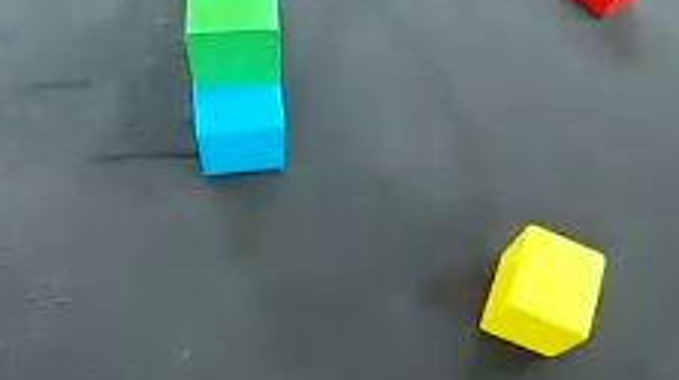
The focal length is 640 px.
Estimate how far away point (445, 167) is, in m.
0.242
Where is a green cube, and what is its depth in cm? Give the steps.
Pixel: (227, 10)
Edge pixels: (185, 32), (278, 28)
Apparent size = sqrt((278 - 185)^2 + (32 - 28)^2) = 93 px
Real size ≈ 2.9 cm
Depth = focal length * real size / apparent size = 640 * 2.9 / 93 = 20.0 cm
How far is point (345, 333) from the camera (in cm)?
21.6
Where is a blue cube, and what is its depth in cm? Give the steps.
Pixel: (236, 116)
Edge pixels: (197, 130), (285, 127)
Apparent size = sqrt((285 - 197)^2 + (130 - 127)^2) = 88 px
Real size ≈ 3.0 cm
Depth = focal length * real size / apparent size = 640 * 3.0 / 88 = 21.8 cm
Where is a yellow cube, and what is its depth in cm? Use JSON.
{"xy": [544, 297], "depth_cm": 19.2}
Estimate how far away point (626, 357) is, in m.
0.213
